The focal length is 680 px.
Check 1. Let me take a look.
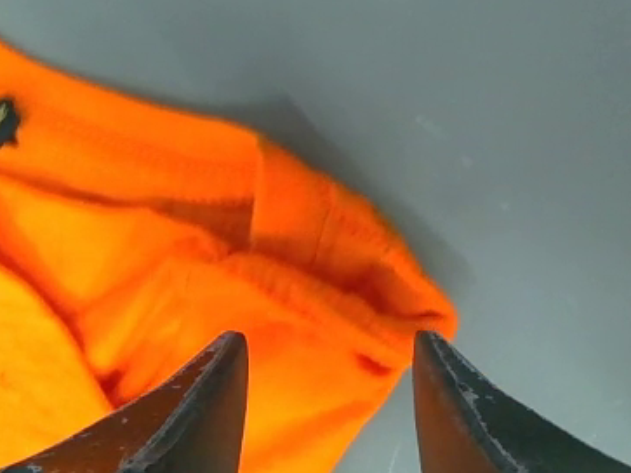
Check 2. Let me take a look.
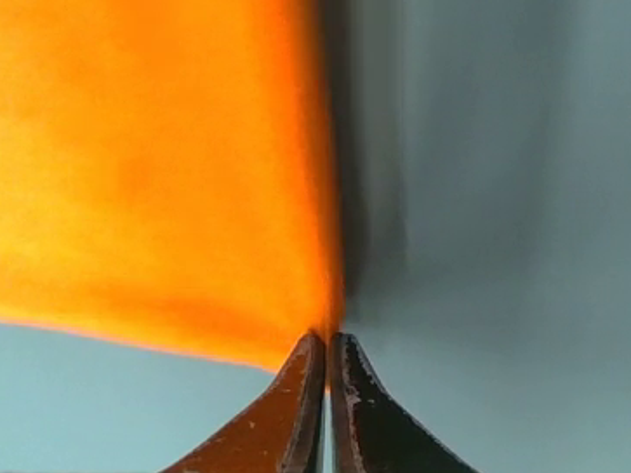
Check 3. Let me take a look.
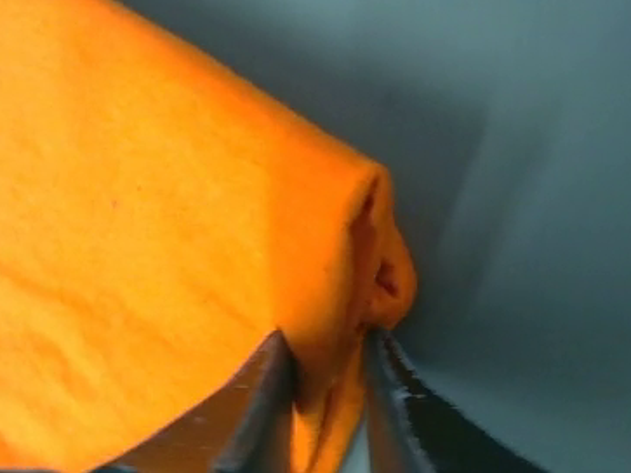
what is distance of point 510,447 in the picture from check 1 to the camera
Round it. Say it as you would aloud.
eight centimetres
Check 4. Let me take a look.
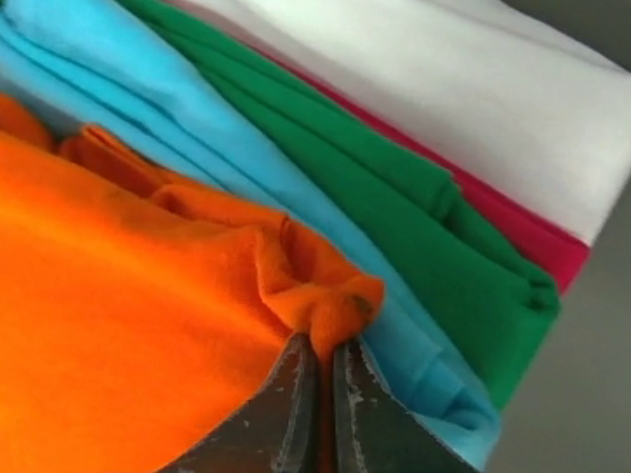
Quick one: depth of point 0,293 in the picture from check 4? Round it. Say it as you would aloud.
eighteen centimetres
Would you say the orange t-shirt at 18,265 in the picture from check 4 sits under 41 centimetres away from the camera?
yes
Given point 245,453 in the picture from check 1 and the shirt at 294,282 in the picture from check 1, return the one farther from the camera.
point 245,453 in the picture from check 1
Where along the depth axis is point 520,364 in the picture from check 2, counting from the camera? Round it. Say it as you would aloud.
fifteen centimetres
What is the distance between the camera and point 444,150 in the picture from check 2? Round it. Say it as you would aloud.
thirteen centimetres
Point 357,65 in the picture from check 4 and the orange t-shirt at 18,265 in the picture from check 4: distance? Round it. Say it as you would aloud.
ten centimetres
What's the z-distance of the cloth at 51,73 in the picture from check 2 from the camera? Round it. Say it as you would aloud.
fifteen centimetres
